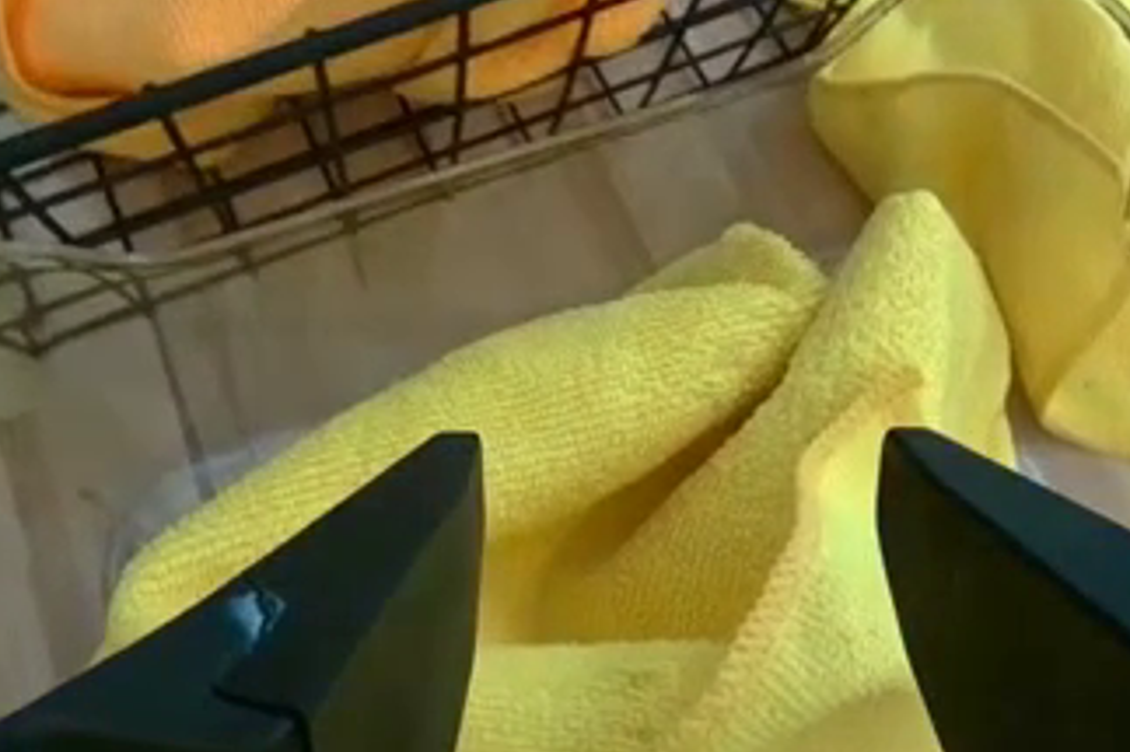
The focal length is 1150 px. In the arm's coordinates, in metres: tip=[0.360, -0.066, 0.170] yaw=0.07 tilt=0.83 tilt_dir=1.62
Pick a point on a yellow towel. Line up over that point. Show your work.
Yellow towel: pixel (645, 515)
Where the gripper would land: (656, 658)
Error right in the picture ≈ -0.001 m
Error up in the picture ≈ 0.029 m
Picture right, in the arm's axes = (cos(yaw), sin(yaw)) = (cos(0.07), sin(0.07)) = (0.998, 0.070)
Picture up, in the arm's axes = (-sin(yaw), cos(yaw)) = (-0.070, 0.998)
Move = error right * picture right + error up * picture up = -0.001 * (0.998, 0.070) + 0.029 * (-0.070, 0.998) = (-0.003, 0.029) m
Target = tip + move = (0.360, -0.066) + (-0.003, 0.029) = (0.357, -0.037) m
Distance to move = sqrt((-0.003)^2 + 0.029^2) = 0.029 m
Lined up before the move (within 0.02 m)? 0.029 >= 0.02, so no
